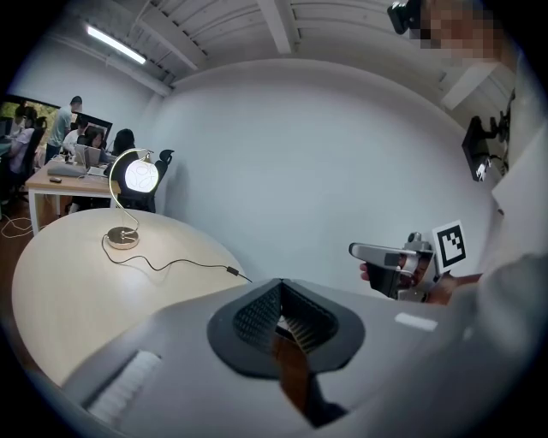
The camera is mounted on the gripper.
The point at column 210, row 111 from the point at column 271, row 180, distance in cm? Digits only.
132.1
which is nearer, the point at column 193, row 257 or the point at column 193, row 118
point at column 193, row 257
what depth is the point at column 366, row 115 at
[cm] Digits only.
80.0
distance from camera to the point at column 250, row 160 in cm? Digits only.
108.7
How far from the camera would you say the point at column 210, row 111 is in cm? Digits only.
126.1
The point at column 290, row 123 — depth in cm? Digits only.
98.4
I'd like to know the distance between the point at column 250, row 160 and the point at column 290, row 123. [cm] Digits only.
48.5
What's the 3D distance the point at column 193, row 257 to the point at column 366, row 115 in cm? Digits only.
162.3
